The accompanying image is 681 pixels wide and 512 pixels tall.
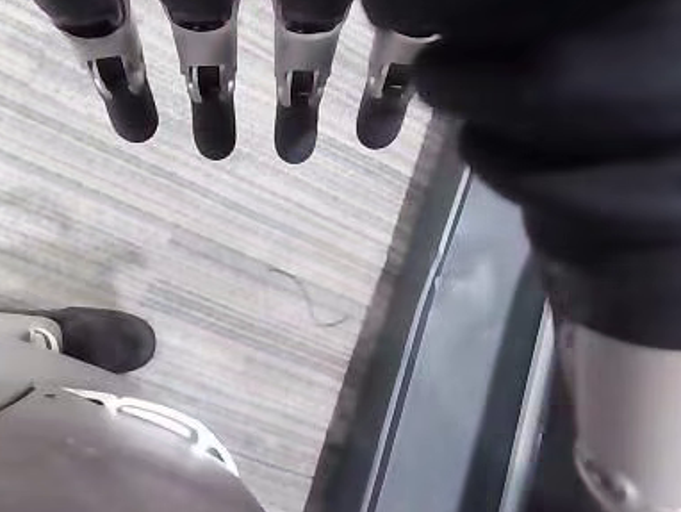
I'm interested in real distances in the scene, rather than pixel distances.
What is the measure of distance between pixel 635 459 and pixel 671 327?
2.6 cm

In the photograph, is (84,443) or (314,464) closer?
(84,443)

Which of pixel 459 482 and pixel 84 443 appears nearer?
pixel 84 443

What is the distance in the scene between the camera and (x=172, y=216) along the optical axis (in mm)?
580

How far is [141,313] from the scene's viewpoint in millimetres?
557

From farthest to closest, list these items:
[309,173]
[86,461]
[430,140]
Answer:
[430,140], [309,173], [86,461]

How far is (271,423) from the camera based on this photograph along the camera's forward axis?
602 millimetres

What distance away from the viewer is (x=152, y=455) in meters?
0.14

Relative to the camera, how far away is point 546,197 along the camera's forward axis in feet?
0.23

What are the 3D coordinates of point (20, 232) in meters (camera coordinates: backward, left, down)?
(-0.514, 0.323, -0.024)

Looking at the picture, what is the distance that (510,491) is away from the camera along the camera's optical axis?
552 millimetres

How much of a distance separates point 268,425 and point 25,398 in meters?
0.46

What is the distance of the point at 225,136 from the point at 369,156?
0.51 meters

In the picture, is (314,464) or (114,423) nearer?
(114,423)

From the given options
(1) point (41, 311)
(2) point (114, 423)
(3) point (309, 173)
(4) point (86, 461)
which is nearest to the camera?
(4) point (86, 461)

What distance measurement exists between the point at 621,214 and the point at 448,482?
0.53 m

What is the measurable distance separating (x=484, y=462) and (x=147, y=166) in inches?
18.39

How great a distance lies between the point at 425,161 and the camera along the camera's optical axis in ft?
2.36

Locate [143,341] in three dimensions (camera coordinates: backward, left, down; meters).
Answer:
(-0.542, 0.206, 0.089)

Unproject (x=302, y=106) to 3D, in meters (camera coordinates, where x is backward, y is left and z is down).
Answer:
(-0.171, 0.012, -0.047)

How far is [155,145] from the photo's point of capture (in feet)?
1.90

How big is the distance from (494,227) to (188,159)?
1.113 feet

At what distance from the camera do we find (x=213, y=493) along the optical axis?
132 millimetres
